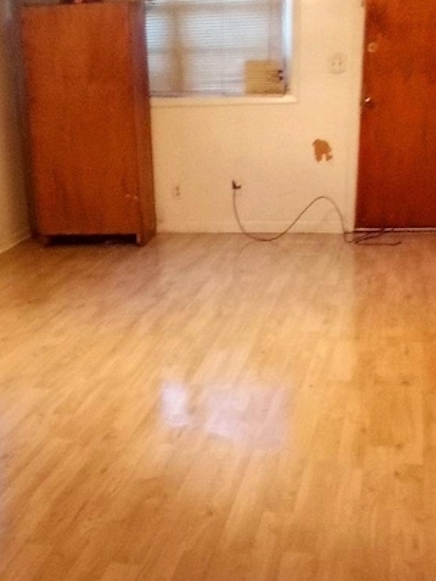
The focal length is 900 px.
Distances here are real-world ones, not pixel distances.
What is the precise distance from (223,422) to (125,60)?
324 centimetres

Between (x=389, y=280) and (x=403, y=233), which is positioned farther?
(x=403, y=233)

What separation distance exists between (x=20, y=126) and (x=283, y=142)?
182cm

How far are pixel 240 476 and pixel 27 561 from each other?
0.76 m

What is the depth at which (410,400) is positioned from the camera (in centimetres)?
341

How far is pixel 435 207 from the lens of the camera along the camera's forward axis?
6.32 m

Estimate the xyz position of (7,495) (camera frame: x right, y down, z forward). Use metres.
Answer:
(-0.65, 0.63, 2.70)

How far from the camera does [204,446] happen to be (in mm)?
3021

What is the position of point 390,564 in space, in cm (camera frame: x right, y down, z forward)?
(45, 71, 231)

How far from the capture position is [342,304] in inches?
184

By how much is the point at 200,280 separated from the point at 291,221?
57.9 inches

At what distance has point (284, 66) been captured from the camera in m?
6.33

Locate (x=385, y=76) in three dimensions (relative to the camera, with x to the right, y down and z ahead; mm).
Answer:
(1081, -1377, 6156)

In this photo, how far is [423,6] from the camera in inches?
237

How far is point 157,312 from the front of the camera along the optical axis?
460 centimetres

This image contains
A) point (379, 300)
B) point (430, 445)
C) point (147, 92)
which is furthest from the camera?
point (147, 92)

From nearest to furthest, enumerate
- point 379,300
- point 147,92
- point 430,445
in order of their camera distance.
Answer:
point 430,445
point 379,300
point 147,92

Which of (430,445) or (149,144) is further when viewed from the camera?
(149,144)

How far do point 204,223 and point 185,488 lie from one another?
13.0 ft

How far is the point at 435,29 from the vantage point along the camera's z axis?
6054 millimetres

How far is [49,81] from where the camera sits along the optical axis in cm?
584

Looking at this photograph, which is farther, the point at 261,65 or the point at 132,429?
the point at 261,65

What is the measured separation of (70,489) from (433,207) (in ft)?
13.9
